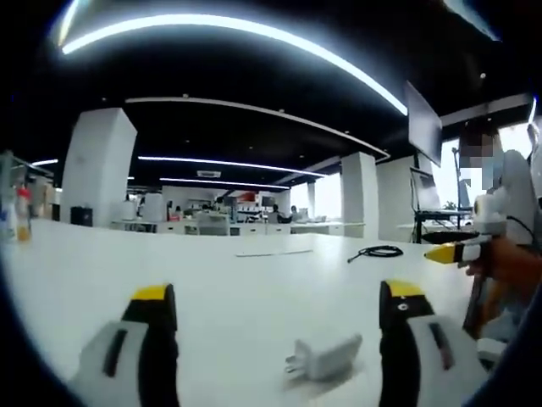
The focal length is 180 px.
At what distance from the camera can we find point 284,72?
2040 mm

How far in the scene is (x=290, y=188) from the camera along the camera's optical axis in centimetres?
619.3

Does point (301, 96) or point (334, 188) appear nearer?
point (301, 96)

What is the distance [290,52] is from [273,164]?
155.92 inches

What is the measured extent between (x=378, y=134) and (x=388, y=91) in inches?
76.21

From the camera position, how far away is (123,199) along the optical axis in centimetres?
245.5

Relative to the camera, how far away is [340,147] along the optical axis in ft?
14.48

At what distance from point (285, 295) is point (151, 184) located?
6572mm

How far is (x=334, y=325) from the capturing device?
0.558ft

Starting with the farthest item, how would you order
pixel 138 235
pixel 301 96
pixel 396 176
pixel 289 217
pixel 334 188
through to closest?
pixel 334 188, pixel 396 176, pixel 289 217, pixel 301 96, pixel 138 235

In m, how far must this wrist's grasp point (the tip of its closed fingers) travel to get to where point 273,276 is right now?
0.27

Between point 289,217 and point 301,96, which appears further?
point 289,217

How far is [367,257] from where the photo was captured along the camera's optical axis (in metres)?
0.49

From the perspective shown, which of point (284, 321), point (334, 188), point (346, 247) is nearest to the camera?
point (284, 321)

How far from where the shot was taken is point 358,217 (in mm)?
4401

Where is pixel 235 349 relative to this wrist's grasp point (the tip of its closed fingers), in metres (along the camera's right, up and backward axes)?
(-0.036, -0.095, -0.004)

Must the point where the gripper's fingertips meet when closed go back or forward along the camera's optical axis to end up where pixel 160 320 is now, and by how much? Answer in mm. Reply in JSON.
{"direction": "back", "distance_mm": 67}

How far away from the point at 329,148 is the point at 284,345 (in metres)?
4.93

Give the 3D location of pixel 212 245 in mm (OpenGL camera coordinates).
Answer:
(-265, -186, -728)

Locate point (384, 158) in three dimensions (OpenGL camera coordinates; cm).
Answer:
(341.3, 136.5, -461.8)

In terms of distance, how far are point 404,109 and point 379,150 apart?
7.432ft

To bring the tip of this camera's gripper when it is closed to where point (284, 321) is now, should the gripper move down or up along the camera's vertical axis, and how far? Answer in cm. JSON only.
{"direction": "down", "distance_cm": 10.0}

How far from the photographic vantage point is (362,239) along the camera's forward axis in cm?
88.5

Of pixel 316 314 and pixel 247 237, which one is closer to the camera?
pixel 316 314

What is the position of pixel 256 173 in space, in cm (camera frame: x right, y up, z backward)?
(-60.3, 97.4, -591.8)

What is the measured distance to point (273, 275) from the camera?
0.38 meters

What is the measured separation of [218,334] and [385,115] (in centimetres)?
399.2
